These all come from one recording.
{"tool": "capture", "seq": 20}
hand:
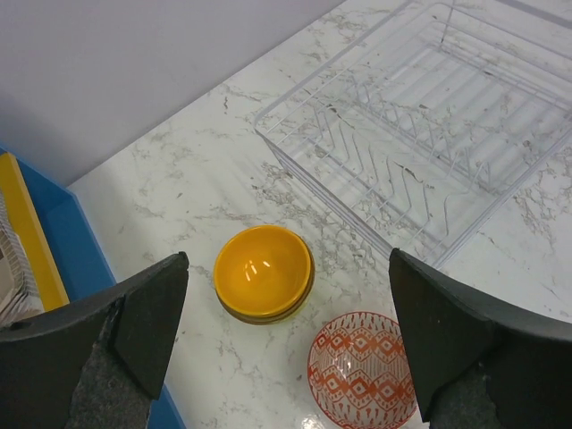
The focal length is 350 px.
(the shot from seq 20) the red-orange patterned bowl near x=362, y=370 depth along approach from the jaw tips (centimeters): 3.6
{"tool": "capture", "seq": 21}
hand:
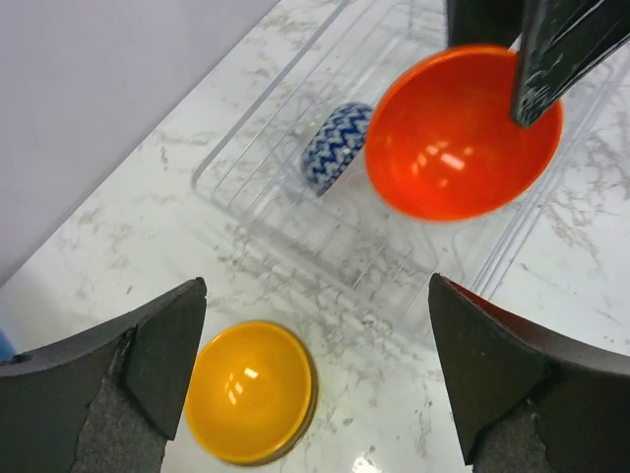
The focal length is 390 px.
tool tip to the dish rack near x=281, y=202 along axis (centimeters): 27.4
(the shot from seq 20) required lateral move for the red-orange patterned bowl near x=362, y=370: right
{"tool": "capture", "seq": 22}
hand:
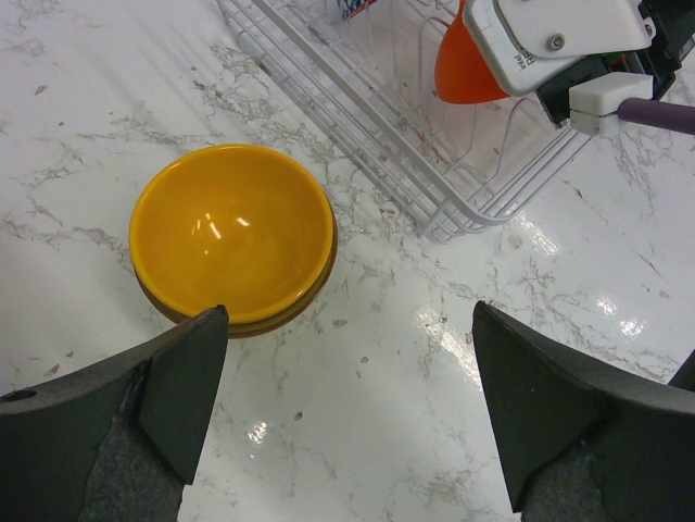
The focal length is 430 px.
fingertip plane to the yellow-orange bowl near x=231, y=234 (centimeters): 10.5
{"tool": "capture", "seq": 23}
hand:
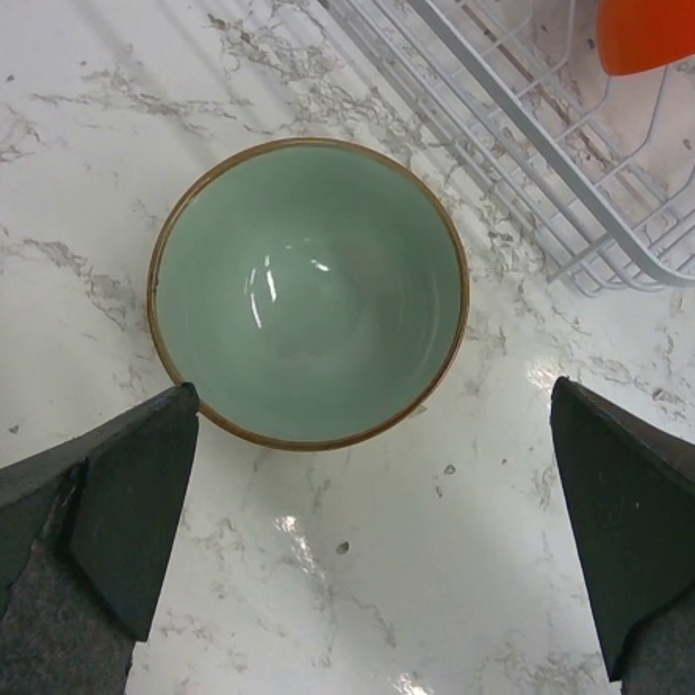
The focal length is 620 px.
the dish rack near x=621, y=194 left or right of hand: right
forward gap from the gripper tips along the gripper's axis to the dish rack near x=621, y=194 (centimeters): 18.2
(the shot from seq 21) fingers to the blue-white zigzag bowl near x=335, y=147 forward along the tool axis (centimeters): 22.5
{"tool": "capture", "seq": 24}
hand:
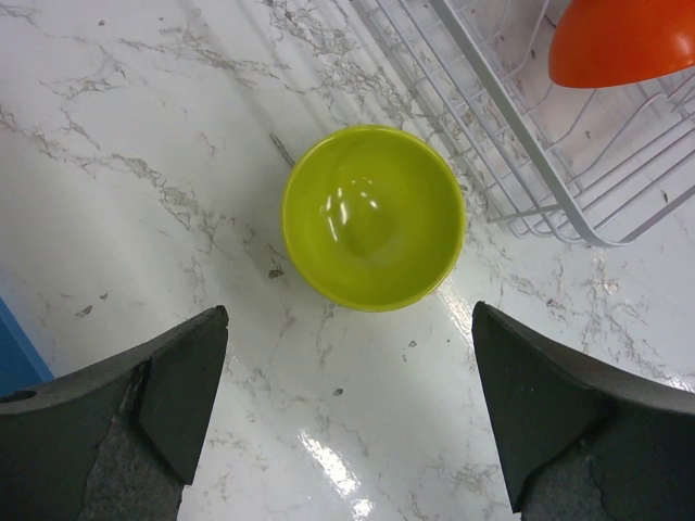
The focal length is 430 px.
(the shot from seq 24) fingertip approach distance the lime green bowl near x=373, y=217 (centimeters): 13.1
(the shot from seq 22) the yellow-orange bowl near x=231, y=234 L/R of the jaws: left
